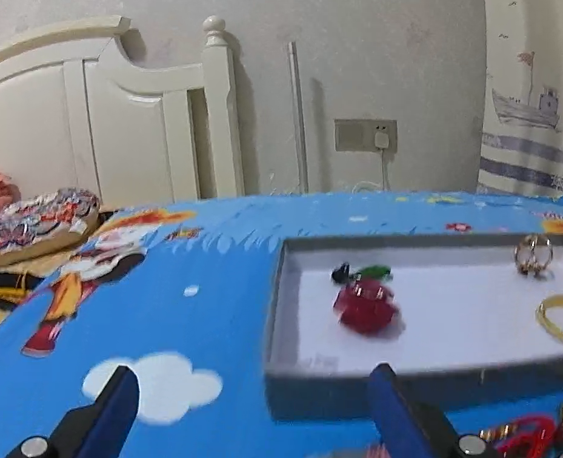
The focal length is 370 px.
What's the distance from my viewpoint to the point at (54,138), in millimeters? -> Roughly 1009 millimeters
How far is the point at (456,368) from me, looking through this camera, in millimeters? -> Roughly 149 millimeters
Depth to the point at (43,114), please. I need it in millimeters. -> Roughly 983 millimeters
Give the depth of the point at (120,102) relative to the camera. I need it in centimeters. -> Roughly 96.7 centimeters
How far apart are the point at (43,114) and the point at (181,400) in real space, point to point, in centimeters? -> Roughly 116.2 centimeters
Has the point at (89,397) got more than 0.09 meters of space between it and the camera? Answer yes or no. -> Yes
